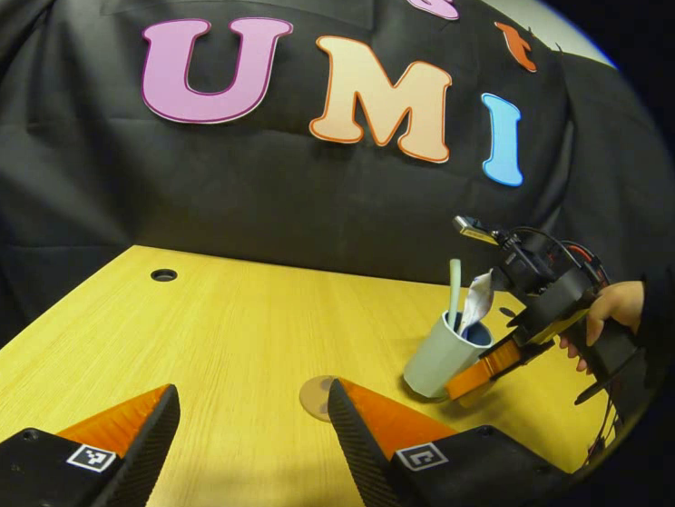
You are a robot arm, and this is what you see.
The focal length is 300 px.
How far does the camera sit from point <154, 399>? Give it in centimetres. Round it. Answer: 10cm
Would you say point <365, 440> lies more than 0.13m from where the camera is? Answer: no
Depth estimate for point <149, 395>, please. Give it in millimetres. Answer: 100mm
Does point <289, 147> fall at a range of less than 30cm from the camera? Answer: no
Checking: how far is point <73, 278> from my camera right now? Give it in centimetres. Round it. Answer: 46cm
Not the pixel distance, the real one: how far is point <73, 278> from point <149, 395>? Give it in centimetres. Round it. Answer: 62cm
